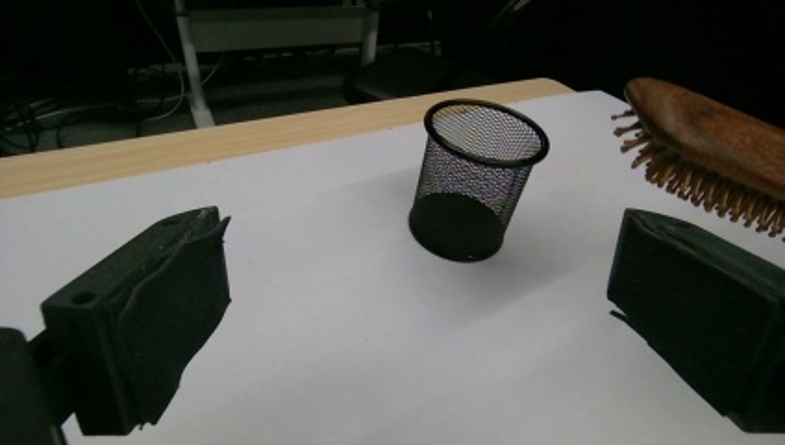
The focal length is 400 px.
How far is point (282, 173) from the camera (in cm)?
37.8
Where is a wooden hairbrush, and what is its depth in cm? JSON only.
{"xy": [711, 151], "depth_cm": 17.9}
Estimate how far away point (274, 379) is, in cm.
23.4
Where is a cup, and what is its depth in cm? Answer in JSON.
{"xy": [485, 188], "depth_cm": 27.4}
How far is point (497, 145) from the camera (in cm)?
32.7
